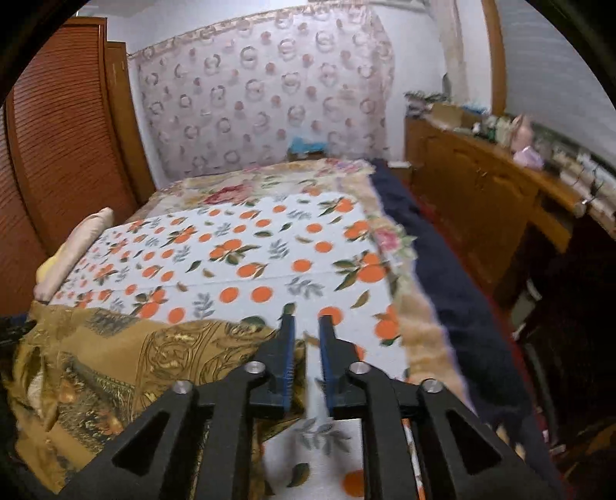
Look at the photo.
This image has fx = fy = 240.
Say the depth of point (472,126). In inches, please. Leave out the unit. 42.5
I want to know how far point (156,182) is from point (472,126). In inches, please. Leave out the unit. 105.1
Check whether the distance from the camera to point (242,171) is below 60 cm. no
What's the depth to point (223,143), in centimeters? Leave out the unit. 177.8
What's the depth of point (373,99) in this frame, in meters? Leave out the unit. 1.564
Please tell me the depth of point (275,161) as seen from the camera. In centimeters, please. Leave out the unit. 191.8
